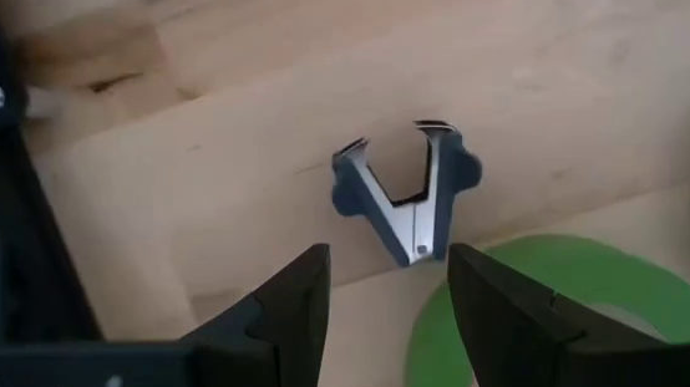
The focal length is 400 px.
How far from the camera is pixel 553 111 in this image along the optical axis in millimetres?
159

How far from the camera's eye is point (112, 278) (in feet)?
0.583

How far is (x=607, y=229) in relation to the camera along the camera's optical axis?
0.164 m

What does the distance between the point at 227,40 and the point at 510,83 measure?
0.114 meters

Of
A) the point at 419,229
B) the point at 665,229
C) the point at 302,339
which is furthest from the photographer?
the point at 665,229

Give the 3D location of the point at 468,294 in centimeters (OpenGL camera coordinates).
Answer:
(2.8, -2.3, -9.0)

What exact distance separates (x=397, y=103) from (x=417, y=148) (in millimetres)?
20

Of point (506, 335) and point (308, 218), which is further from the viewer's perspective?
point (308, 218)

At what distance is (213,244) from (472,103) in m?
0.122

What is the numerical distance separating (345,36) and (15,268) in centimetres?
15.3

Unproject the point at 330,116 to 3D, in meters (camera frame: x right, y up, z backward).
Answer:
(-0.006, 0.031, -0.163)

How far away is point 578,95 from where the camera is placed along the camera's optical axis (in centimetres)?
15.7

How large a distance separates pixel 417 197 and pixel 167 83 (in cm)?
11.0

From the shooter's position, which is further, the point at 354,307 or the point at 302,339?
the point at 354,307

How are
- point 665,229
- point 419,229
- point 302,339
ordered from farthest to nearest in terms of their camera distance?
point 665,229 > point 419,229 > point 302,339

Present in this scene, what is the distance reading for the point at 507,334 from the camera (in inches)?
2.87

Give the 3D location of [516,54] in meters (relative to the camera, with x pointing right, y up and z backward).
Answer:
(0.068, 0.055, -0.156)

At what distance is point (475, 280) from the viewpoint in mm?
86

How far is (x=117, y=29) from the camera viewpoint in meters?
0.162

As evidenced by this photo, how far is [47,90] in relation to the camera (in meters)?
0.167

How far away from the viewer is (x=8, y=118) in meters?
0.156

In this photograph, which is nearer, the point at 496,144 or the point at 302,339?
the point at 302,339

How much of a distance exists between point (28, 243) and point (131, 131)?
0.058 m
